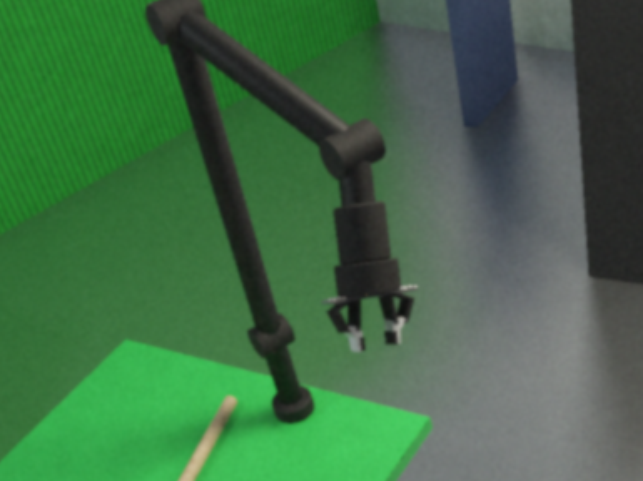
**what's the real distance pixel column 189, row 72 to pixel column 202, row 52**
6 cm

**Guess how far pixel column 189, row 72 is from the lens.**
129 cm

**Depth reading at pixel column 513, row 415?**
261 cm

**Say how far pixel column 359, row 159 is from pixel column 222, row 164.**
27 cm

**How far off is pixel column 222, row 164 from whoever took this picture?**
137 cm

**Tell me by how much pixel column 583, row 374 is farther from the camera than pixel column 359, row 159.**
151 cm

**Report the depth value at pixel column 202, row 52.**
124 cm

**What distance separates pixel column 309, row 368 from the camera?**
297 cm

